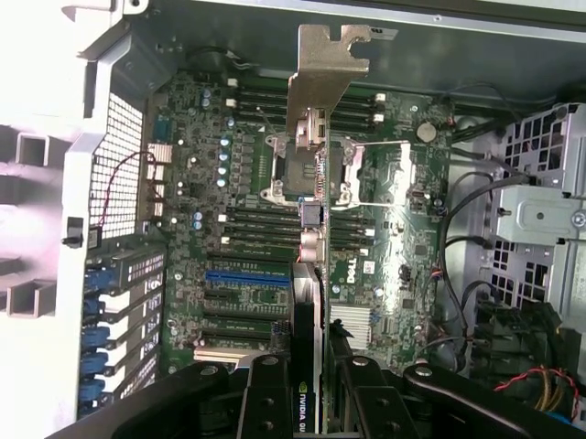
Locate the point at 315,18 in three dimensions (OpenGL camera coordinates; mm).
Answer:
(15, 132, -230)

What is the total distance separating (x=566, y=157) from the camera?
0.988ft

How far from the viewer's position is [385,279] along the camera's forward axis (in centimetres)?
37.9

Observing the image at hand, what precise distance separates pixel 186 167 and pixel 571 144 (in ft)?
1.151

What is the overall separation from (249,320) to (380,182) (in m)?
0.198

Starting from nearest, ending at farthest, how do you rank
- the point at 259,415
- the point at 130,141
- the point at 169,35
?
the point at 259,415, the point at 169,35, the point at 130,141

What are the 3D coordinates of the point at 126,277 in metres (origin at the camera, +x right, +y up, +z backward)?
(-0.128, -0.042, -0.277)

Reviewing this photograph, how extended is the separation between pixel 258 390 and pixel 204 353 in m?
0.306

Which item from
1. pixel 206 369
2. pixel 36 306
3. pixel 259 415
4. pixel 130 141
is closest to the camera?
pixel 259 415

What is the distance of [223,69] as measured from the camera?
35.6cm

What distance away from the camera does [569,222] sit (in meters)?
0.300

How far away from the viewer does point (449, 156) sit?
0.376 meters

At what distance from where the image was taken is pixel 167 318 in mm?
379

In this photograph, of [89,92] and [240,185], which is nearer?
[89,92]

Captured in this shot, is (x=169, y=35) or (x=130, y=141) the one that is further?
(x=130, y=141)

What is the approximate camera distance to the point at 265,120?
0.367 m

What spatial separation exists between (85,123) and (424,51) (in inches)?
9.85

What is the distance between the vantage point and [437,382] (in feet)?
0.316

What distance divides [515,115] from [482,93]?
45 millimetres

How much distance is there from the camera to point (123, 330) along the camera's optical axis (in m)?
0.281

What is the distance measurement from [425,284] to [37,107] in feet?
1.499

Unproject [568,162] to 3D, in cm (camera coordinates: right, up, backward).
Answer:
(23.3, 5.2, -30.1)

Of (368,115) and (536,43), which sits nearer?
(536,43)
